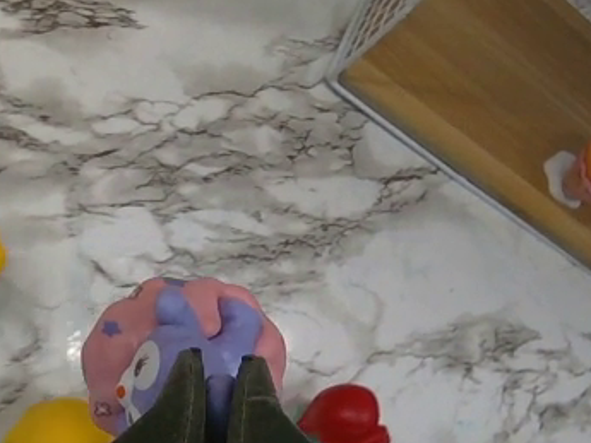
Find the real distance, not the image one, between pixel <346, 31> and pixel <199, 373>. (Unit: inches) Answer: 13.2 inches
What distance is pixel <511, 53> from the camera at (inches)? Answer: 19.0 inches
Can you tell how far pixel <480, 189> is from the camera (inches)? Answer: 17.4 inches
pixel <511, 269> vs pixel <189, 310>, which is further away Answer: Pixel <511, 269>
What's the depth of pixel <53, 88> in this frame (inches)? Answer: 13.0 inches
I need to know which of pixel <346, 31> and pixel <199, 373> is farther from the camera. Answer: Pixel <346, 31>
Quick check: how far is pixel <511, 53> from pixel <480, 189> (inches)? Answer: 4.2 inches
